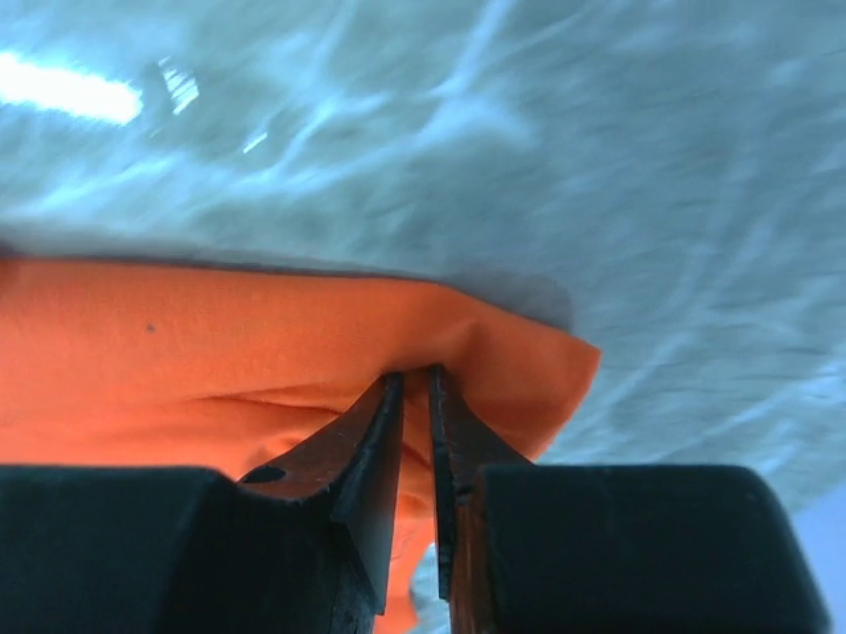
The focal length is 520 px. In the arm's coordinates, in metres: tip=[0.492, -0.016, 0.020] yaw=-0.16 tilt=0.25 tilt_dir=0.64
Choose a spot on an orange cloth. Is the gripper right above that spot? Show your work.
Orange cloth: at (134, 363)
Where the gripper would land: (414, 378)
Offset right in the picture ≈ -0.068 m
Offset up in the picture ≈ 0.022 m
Picture right, in the arm's axes = (cos(yaw), sin(yaw)) = (cos(-0.16), sin(-0.16)) = (0.987, -0.159)
Picture up, in the arm's axes = (-sin(yaw), cos(yaw)) = (0.159, 0.987)
Move = offset right × picture right + offset up × picture up = -0.068 × (0.987, -0.159) + 0.022 × (0.159, 0.987) = (-0.064, 0.033) m
Target = tip + move = (0.492, -0.016) + (-0.064, 0.033) = (0.428, 0.017) m
Length of the move = √((-0.064)² + 0.033²) = 0.072 m
Lined up (within 0.02 m)? 0.072 ≥ 0.02, so no
